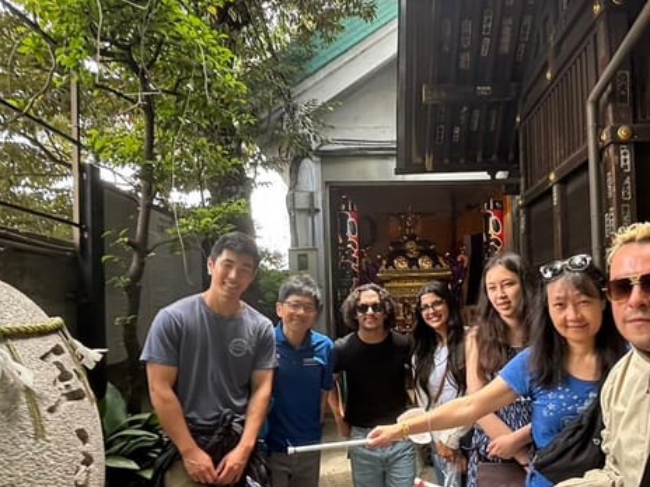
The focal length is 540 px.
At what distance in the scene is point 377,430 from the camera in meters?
2.38

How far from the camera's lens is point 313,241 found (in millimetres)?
10859

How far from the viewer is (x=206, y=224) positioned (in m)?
4.47

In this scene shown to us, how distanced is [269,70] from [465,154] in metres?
3.32

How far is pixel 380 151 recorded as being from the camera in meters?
11.0

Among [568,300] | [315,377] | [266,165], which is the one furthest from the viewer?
[266,165]

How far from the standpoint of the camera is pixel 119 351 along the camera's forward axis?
517cm

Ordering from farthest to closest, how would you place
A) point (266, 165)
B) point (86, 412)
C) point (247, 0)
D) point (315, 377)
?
1. point (266, 165)
2. point (247, 0)
3. point (315, 377)
4. point (86, 412)

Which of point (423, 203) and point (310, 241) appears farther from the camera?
point (423, 203)

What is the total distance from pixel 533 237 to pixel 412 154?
8.59ft

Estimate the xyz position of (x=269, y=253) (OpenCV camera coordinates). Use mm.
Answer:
(-1023, 259, 11034)

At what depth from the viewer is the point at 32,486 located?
6.90ft

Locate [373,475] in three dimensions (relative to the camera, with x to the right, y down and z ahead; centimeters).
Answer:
(34, 160, 358)

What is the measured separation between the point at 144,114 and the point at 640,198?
13.2 feet

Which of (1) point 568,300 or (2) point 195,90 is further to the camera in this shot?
(2) point 195,90

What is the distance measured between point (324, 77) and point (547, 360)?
9208mm

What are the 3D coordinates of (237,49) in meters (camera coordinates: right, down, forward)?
(-1.14, -2.64, 8.15)

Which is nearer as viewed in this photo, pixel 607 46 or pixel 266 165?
pixel 607 46

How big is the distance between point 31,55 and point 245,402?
2729mm

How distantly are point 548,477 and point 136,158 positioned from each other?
10.9 feet

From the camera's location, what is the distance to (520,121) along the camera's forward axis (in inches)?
307

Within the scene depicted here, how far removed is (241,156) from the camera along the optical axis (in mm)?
7977

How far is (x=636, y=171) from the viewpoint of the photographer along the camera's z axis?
447cm
